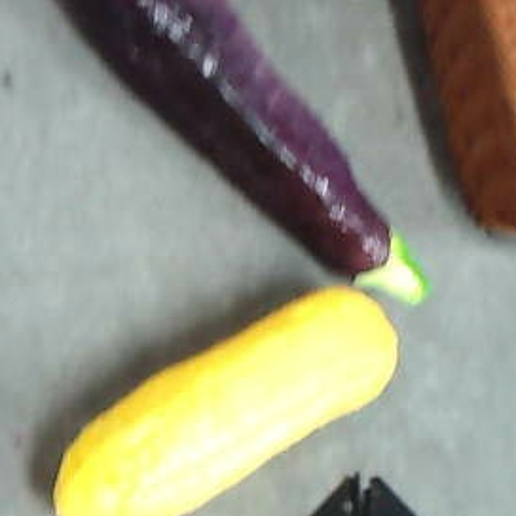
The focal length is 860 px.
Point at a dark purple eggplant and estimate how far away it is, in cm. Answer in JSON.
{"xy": [150, 10], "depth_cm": 26.6}
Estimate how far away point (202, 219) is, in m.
0.303
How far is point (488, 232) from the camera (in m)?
0.434
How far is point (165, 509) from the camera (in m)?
0.239
